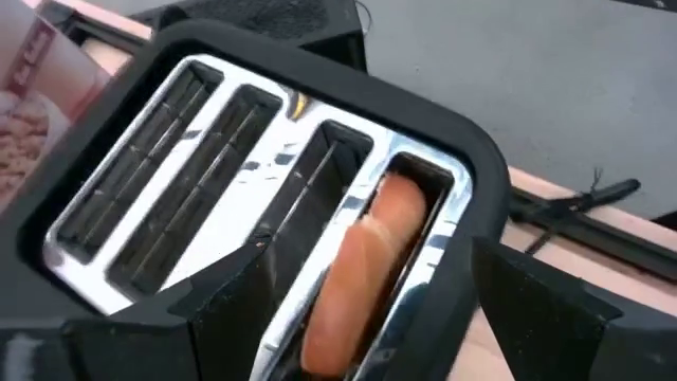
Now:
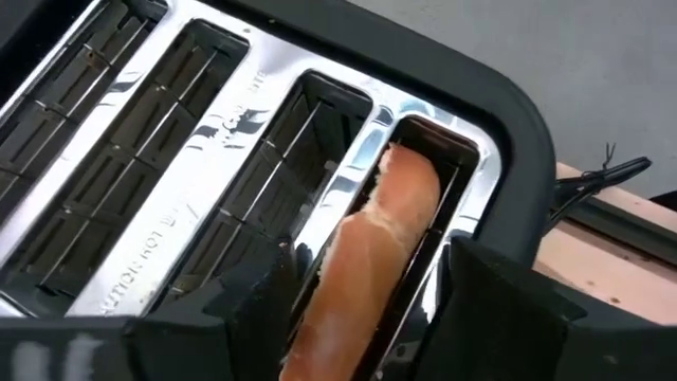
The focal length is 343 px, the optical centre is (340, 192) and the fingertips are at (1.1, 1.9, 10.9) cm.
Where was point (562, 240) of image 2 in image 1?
[562, 256]
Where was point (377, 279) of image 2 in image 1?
[370, 271]
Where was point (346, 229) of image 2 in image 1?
[348, 234]
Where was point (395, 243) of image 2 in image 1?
[384, 245]
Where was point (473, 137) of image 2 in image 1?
[449, 167]
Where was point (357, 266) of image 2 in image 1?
[354, 261]
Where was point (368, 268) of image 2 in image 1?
[363, 262]
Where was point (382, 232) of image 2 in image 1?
[374, 237]
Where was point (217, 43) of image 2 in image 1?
[259, 100]
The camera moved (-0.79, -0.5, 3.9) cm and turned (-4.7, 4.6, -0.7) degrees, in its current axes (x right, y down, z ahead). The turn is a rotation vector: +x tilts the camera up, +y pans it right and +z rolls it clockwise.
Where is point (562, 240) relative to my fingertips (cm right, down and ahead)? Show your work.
In image 1: (562, 256)
Lens distortion: small
Corrected for the turn = (562, 256) rotated by (4.7, -4.6, 0.7) degrees = (522, 227)
Disparity in x = 522 - 562 = -40 px
Pixels from centre = 522 - 340 = 182 px
Depth = (focal length × move right - pixels from centre × move ahead) / disparity = (343 × (-0.79) - 182 × 3.9) / (-40) = (-270.97 - 709.8) / (-40) = -980.77 / (-40) = 24.5 cm
Right of the camera ≈ 16.0 cm
Down from the camera ≈ 3.5 cm
Offset = (right, down, depth) - fingertips = (16.0, 3.5, 24.5) - (1.1, 1.9, 10.9) = (14.9, 1.6, 13.6) cm
Between the fingers? no
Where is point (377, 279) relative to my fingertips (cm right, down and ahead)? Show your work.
In image 1: (370, 271)
Lens distortion: small
Corrected for the turn = (370, 271) rotated by (4.7, -4.6, 0.7) degrees = (341, 242)
Disparity in y = 242 - 279 = -37 px
Pixels from centre = 242 - 192 = 50 px
Depth = (focal length × move down - pixels from centre × move ahead) / disparity = (343 × (-0.5) - 50 × 3.9) / (-37) = (-171.5 - 195) / (-37) = -366.5 / (-37) = 9.9 cm
Right of the camera = (x - centre x) × depth / focal length = (377 - 340) × 9.9 / 343 = 1.1 cm
Down from the camera = (y - centre y) × depth / focal length = (279 - 192) × 9.9 / 343 = 2.5 cm
Offset = (right, down, depth) - fingertips = (1.1, 2.5, 9.9) - (1.1, 1.9, 10.9) = (0.0, 0.6, -1.0) cm
Between the fingers? yes
